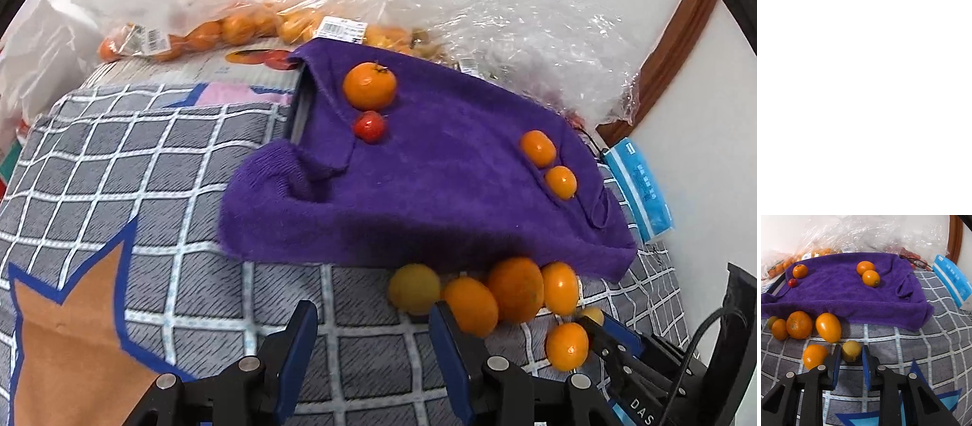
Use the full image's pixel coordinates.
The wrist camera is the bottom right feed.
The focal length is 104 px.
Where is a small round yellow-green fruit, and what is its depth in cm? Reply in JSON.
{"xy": [851, 353], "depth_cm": 10.7}
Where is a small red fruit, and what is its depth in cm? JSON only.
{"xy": [792, 283], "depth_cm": 21.7}
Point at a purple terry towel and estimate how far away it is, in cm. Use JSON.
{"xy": [841, 294], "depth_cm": 18.5}
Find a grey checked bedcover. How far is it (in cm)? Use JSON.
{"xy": [925, 342], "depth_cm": 11.2}
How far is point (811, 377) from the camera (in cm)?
6.4
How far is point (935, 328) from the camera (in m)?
0.123
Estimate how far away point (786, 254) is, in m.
0.312
